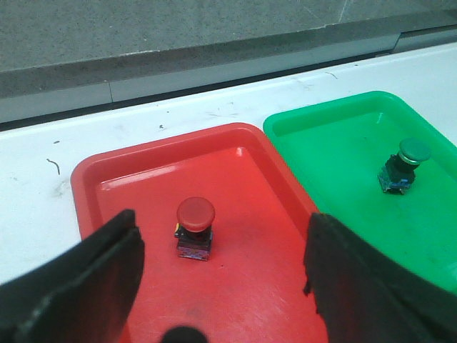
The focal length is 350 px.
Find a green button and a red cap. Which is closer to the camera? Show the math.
Green button: pixel (416, 151), depth ~ 43.8 cm
Red cap: pixel (196, 212), depth ~ 34.8 cm
Comparison: 34.8 < 43.8
Answer: red cap
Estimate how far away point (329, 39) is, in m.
0.636
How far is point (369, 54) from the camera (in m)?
0.739
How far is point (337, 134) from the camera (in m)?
0.560
